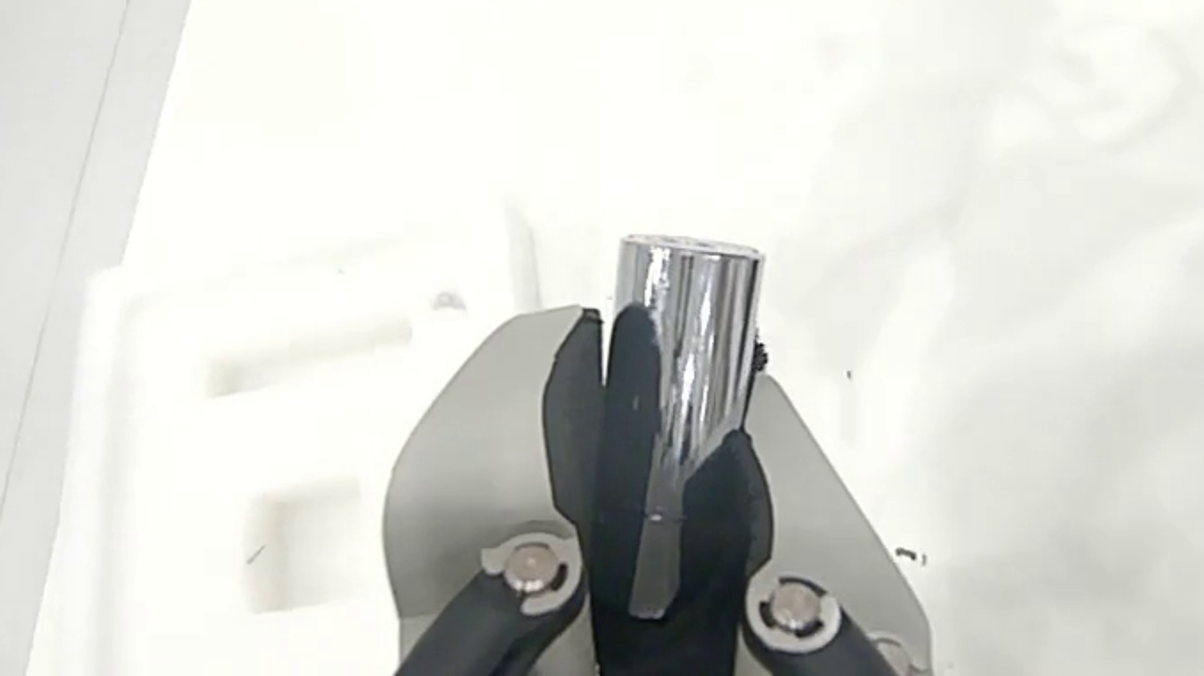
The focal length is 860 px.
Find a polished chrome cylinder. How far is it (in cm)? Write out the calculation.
Pixel: (695, 290)
Edges: (667, 609), (690, 241)
Size in the image = √((690 - 667)² + (609 - 241)²) = 369 px
Actual size ≈ 4.7 cm
Distance = focal length × actual size / size in the image = 860 × 4.7 / 369 = 11.0 cm
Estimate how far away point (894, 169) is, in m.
0.386
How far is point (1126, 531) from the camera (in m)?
0.322
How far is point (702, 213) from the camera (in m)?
0.395
